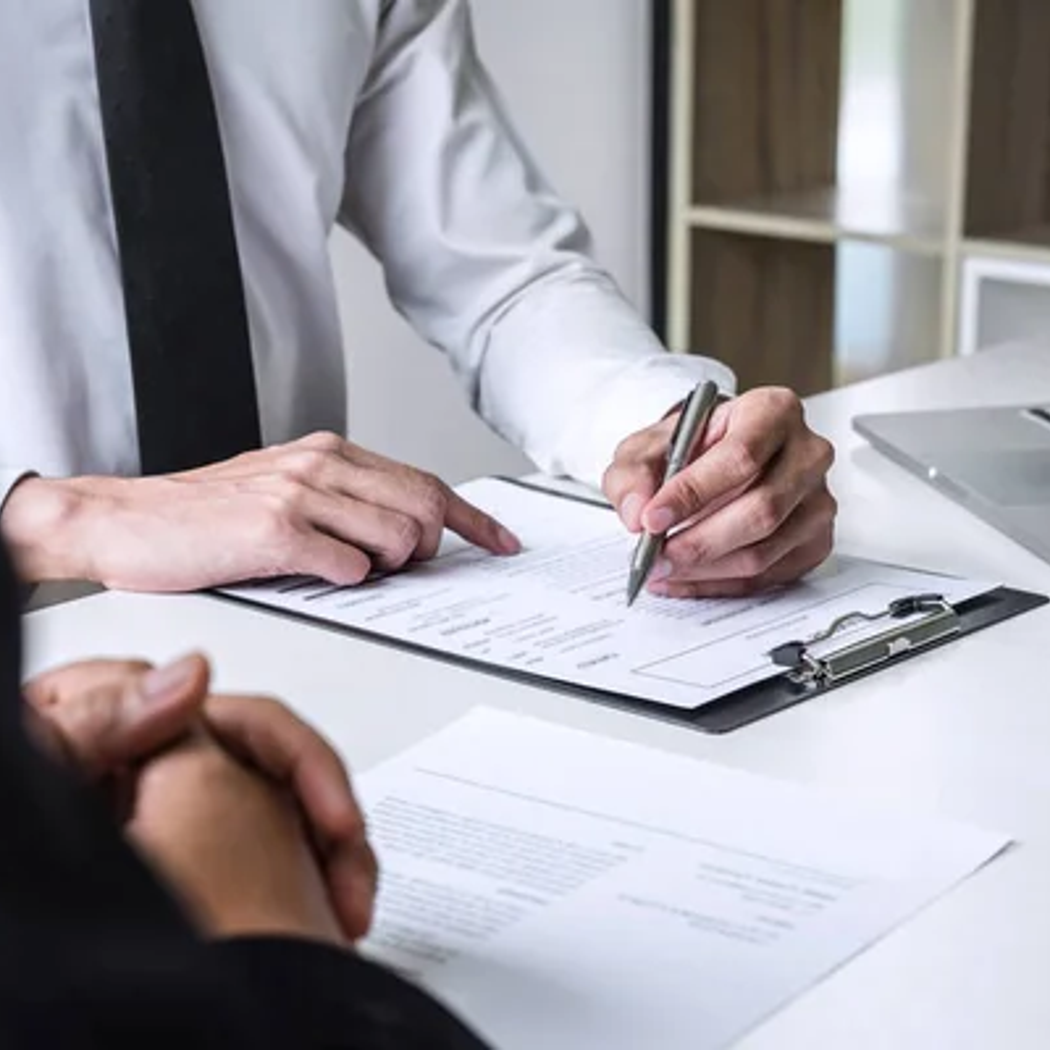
Depth-wise, of the clipboard metal clip and the shirt cuff located at (636, 408), the nearer is the clipboard metal clip.
In camera coordinates, the point at (1027, 893) has a depth of 1.09 m.
The shirt cuff located at (636, 408) and the printed form on clipboard located at (594, 615) sit about 0.26 m from each other.
Looking through the camera, the printed form on clipboard located at (594, 615) is about 1.35 m away.
The point at (807, 544) has a depth from the camera of 1.40 m.
The depth of the silver pen located at (670, 471) is 1.43 m.
From the camera's viewpoint, the farther of the point at (1, 61) and the black clipboard located at (741, 699) is the point at (1, 61).
